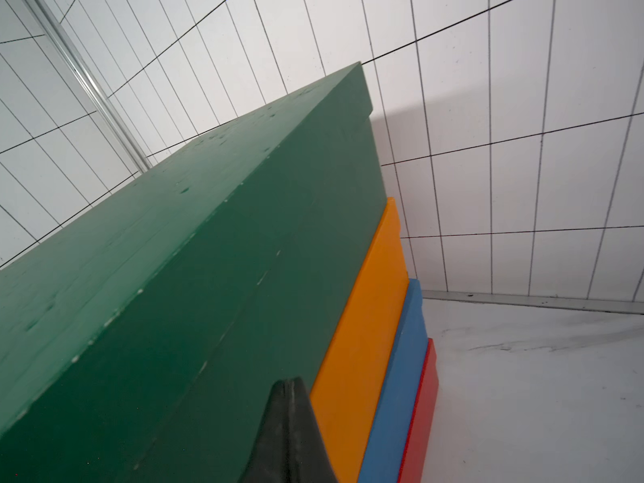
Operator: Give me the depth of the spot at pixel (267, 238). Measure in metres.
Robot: The camera is 0.135 metres from the spot at pixel (267, 238).
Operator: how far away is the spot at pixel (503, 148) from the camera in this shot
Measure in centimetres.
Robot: About 43.5 centimetres from the camera.
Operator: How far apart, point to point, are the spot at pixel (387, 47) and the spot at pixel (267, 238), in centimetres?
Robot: It's about 39.3 centimetres.
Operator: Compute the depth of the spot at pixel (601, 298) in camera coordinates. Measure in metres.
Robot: That's 0.525 metres.
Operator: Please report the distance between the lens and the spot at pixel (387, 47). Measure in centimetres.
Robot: Its depth is about 40.3 centimetres.
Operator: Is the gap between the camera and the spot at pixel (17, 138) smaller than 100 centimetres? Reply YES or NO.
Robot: YES
